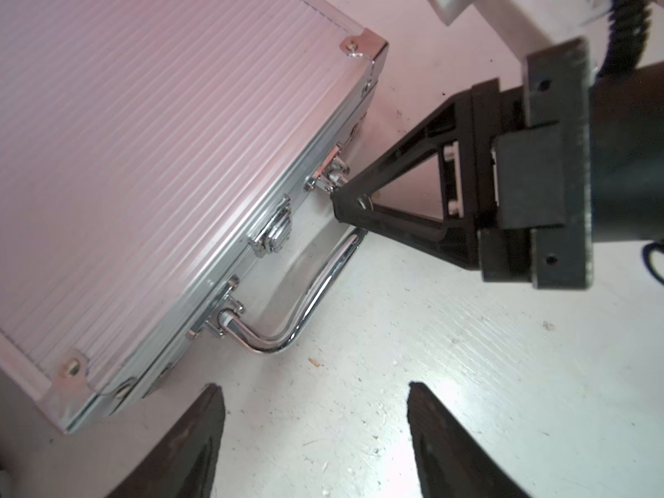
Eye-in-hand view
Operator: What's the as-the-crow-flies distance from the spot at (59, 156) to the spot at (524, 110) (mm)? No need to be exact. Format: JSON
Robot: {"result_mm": 178}
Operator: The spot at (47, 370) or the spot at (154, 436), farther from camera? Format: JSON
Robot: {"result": "spot at (154, 436)"}
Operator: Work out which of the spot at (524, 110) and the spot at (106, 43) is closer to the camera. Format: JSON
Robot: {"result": "spot at (524, 110)"}
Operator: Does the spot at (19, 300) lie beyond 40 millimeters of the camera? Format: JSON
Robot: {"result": true}
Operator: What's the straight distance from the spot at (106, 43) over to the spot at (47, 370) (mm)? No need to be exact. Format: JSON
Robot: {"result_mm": 135}
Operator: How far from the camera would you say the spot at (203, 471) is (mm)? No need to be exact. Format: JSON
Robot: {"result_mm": 81}
